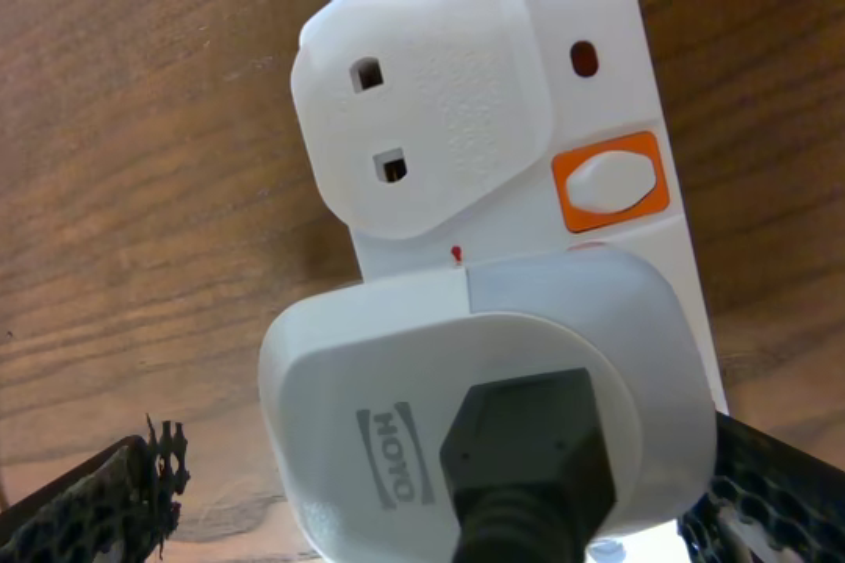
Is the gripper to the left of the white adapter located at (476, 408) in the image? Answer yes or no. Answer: Yes
